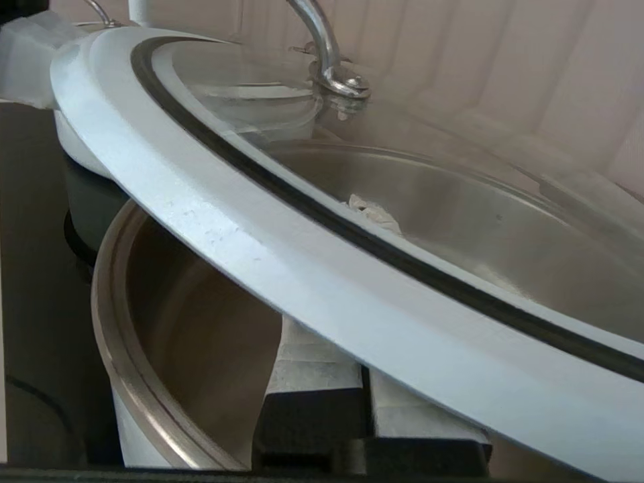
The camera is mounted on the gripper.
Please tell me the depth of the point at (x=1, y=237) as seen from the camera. 35.2 cm
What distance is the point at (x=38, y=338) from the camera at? 27.2 cm
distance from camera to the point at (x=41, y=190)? 42.2 cm
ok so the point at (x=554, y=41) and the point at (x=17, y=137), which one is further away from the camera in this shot the point at (x=17, y=137)
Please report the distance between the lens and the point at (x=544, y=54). 39.9 cm
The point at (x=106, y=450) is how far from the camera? 21.9 cm
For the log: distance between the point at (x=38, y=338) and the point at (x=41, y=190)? 21.2 cm
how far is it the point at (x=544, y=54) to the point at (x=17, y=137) 58.5 cm
